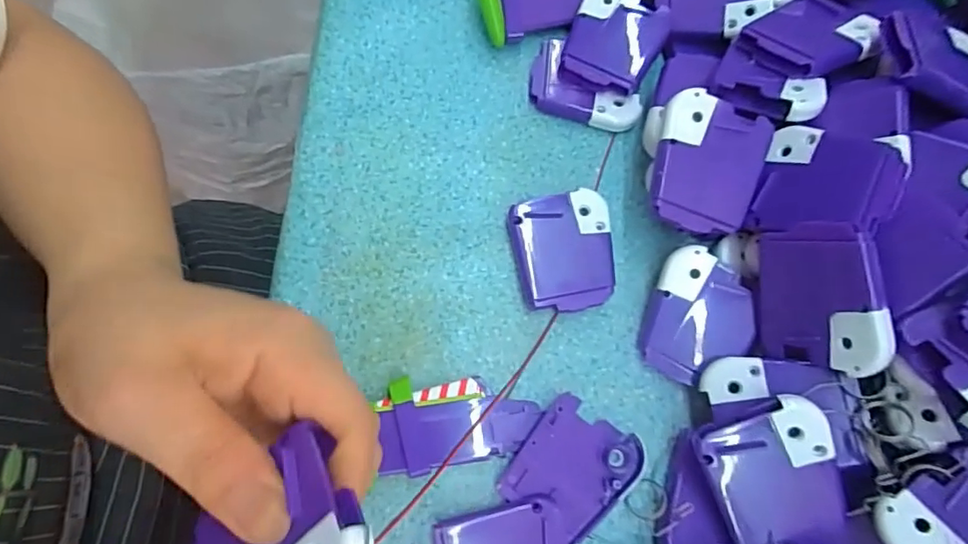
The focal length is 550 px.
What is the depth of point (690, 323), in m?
0.266
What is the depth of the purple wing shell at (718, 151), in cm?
26.6
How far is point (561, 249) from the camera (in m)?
0.280
